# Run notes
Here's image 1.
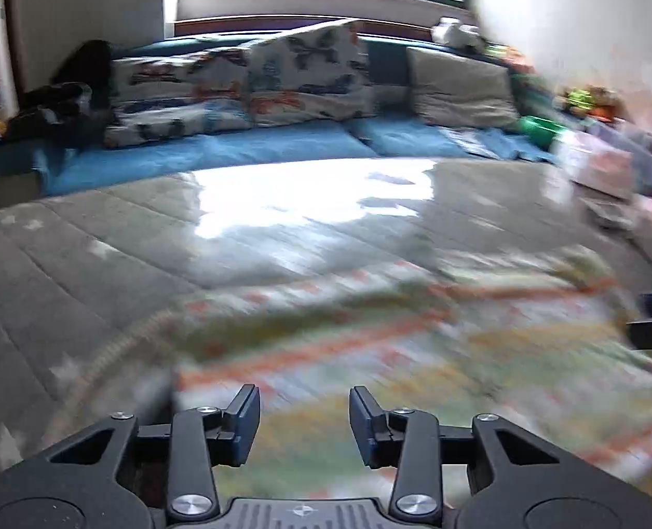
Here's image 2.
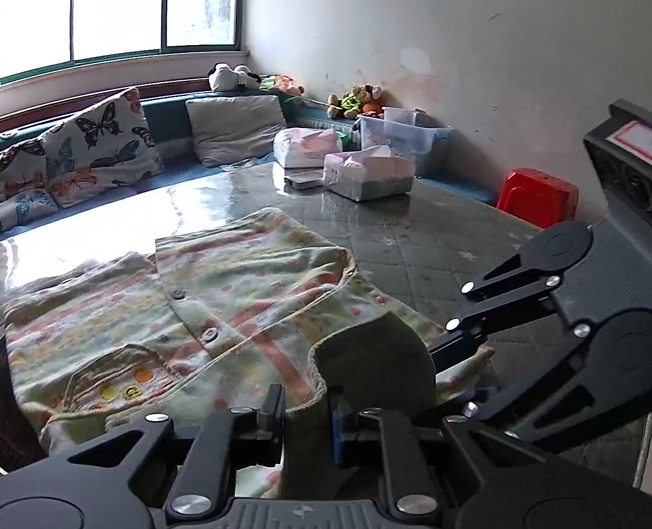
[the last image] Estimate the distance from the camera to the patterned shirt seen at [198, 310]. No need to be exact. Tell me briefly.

Around 30 centimeters.

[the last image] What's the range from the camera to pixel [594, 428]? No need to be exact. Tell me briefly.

11 centimeters, roughly.

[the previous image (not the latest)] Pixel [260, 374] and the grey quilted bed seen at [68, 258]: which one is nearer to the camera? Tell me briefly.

Pixel [260, 374], by the look of it.

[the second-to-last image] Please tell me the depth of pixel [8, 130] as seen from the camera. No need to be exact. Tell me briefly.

Roughly 89 centimeters.

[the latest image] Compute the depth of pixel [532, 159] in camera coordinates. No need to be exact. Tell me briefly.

Roughly 164 centimeters from the viewpoint.

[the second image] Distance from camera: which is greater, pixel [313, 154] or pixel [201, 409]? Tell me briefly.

Looks like pixel [313, 154].

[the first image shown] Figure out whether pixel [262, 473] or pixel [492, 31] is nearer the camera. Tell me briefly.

Pixel [262, 473], I think.

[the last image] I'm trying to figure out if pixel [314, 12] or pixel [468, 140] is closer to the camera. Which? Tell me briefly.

pixel [468, 140]

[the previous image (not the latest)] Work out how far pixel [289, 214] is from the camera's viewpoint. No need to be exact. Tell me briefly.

Pixel [289, 214] sits about 33 centimeters away.

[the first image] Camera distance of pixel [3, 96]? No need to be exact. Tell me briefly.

About 247 centimeters.

